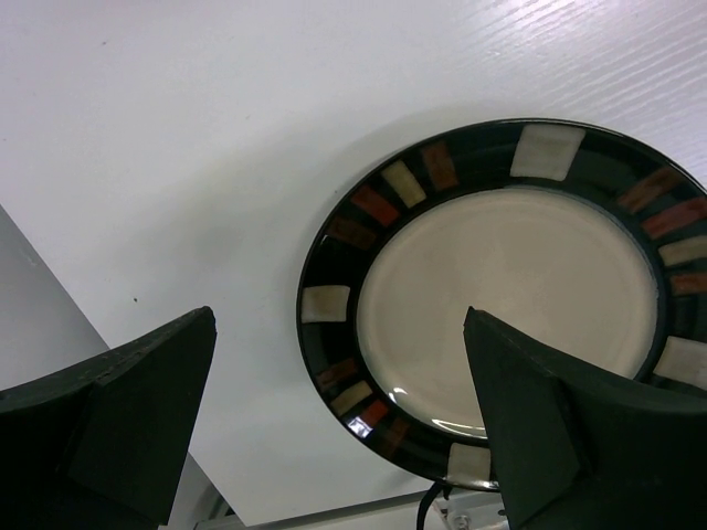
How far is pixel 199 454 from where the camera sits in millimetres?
328

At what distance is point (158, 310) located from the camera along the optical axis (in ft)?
0.920

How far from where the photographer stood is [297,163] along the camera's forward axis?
229 mm

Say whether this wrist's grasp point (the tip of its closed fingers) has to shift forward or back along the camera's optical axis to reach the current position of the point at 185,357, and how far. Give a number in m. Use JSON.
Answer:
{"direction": "back", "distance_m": 0.025}

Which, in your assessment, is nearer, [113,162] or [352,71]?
[352,71]

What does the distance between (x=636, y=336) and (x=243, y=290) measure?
22.3 centimetres

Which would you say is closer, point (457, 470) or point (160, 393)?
point (160, 393)

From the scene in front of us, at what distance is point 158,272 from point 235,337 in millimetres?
63

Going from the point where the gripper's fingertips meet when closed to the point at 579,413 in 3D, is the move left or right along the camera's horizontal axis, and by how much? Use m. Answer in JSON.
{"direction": "right", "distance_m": 0.045}

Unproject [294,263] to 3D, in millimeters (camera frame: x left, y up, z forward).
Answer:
(37, 1, 252)

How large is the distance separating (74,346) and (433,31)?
0.347 meters

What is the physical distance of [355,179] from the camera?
0.227 m

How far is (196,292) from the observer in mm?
270

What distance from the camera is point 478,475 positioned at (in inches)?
10.52

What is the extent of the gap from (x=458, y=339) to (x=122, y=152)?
218 mm

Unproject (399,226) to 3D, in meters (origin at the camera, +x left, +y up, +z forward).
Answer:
(-0.021, 0.019, 0.219)

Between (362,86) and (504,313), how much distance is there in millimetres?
140

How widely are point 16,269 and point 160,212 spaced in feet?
0.519

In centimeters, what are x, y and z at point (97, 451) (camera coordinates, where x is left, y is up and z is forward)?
(5.0, -3.6, 8.3)

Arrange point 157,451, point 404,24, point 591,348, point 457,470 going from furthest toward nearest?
point 457,470 → point 591,348 → point 404,24 → point 157,451

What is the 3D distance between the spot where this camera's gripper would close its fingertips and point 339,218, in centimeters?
7.6

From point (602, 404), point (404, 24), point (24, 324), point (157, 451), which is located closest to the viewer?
point (602, 404)

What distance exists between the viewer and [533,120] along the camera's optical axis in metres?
0.181

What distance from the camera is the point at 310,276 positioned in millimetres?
227

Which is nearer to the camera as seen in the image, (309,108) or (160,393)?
(160,393)

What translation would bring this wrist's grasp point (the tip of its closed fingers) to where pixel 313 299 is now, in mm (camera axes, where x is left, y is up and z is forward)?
(17, 0, 84)

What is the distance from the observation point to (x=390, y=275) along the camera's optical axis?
0.235m
